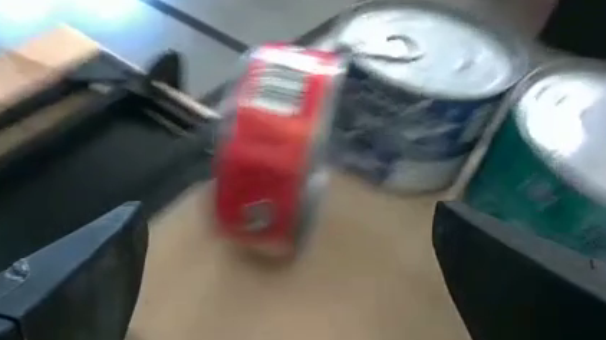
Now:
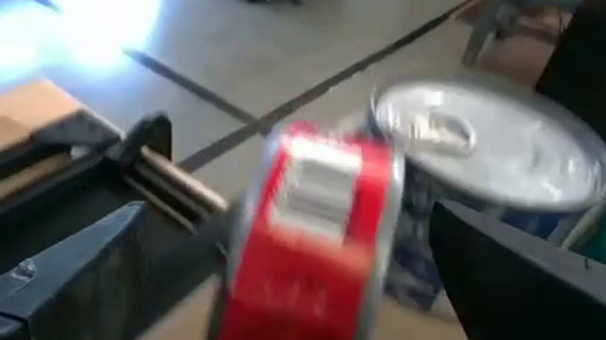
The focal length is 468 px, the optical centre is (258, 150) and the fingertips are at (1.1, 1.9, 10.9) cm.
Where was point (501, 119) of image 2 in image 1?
[450, 34]
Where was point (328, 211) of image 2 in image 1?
[285, 97]
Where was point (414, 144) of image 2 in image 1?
[368, 54]
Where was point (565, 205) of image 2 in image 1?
[483, 95]
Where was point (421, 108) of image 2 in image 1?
[381, 26]
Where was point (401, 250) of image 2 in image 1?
[360, 140]
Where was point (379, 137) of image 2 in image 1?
[341, 49]
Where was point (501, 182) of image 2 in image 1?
[434, 81]
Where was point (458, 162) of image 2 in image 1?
[403, 67]
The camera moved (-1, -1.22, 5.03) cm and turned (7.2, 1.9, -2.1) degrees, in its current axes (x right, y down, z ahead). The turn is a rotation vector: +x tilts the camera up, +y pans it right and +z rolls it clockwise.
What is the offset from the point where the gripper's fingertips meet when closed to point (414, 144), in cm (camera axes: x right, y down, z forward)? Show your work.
Same point in image 1: (368, 54)
Lens distortion: small
With the camera's turn undone = (368, 54) rotated by (-7.2, -1.9, 2.1) degrees = (352, 118)
Disparity in x = 352 − 414 = -62 px
Pixels from centre = 352 − 258 = 94 px
Depth = (focal length × move right − pixels from centre × move ahead) / disparity = (468 × (-1) − 94 × 5.03) / (-62) = (-468 − 472.82) / (-62) = -940.82 / (-62) = 15.2 cm
Right of the camera = (x − centre x) × depth / focal length = (414 − 258) × 15.2 / 468 = 5.1 cm
Down from the camera = (y − centre y) × depth / focal length = (144 − 150) × 15.2 / 468 = -0.2 cm
Offset = (right, down, depth) − fingertips = (5.1, -0.2, 15.2) − (1.1, 1.9, 10.9) = (4.0, -2.1, 4.3) cm
Between the fingers? no
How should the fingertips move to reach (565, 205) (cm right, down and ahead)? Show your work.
Same point in image 1: (483, 95)
Lens distortion: small
With the camera's turn undone = (483, 95) rotated by (-7.2, -1.9, 2.1) degrees = (464, 162)
Disparity in x = 464 − 565 = -101 px
Pixels from centre = 464 − 258 = 206 px
Depth = (focal length × move right − pixels from centre × move ahead) / disparity = (468 × (-1) − 206 × 5.03) / (-101) = (-468 − 1036.18) / (-101) = -1504.18 / (-101) = 14.9 cm
Right of the camera ≈ 9.9 cm
Down from the camera ≈ 1.8 cm
Offset = (right, down, depth) − fingertips = (9.9, 1.8, 14.9) − (1.1, 1.9, 10.9) = (8.8, -0.1, 4.0) cm
Between the fingers? no
